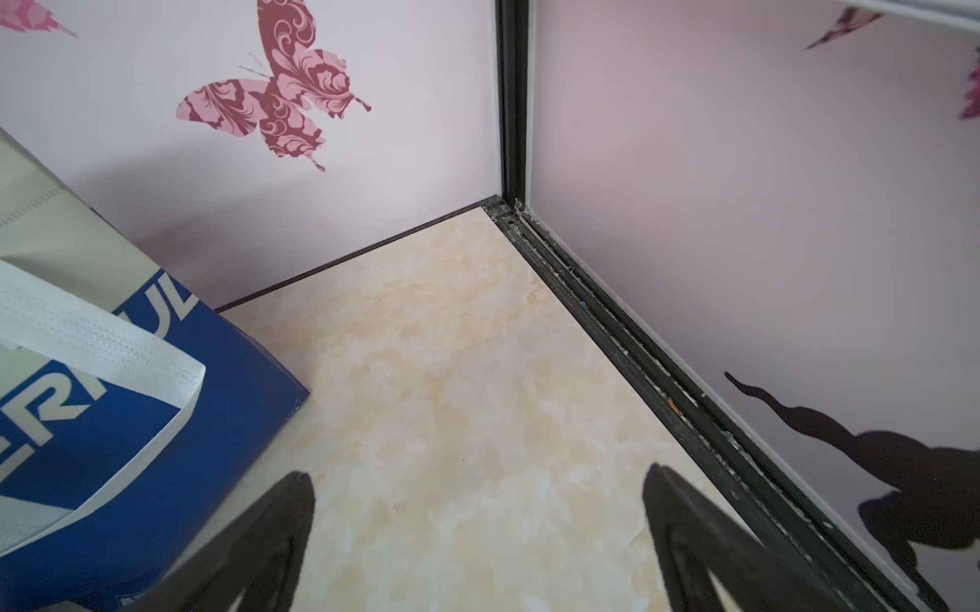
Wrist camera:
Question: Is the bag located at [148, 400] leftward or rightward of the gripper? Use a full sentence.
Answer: Compared with the jaws, the bag located at [148, 400] is off to the left.

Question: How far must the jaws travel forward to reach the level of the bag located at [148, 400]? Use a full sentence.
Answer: Looking down the gripper's axis, the fingertips are behind the bag located at [148, 400] by 8.6 centimetres.

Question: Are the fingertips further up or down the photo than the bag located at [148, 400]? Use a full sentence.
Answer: In the photo, the fingertips appear further down.

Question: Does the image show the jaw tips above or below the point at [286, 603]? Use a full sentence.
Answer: The jaw tips appear above the point at [286, 603] in the image.

